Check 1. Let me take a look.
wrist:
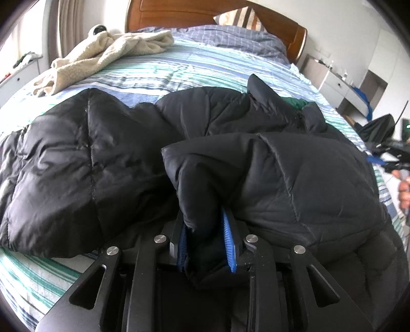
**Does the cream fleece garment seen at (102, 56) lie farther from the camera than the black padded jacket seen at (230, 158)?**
yep

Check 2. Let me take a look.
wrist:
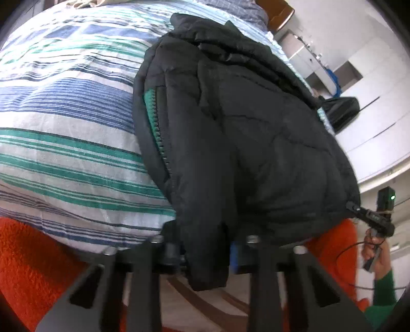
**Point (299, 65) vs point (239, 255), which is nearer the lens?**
point (239, 255)

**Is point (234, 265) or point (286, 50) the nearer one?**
point (234, 265)

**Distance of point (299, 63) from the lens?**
~1.299 m

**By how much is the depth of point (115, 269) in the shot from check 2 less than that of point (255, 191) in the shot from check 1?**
0.055 m

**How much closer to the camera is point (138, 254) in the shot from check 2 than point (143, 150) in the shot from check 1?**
0.042 m

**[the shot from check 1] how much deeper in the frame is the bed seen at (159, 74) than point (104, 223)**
~0.220 m

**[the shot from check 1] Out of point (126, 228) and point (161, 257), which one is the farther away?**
point (126, 228)

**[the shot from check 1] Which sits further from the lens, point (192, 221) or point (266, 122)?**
point (266, 122)

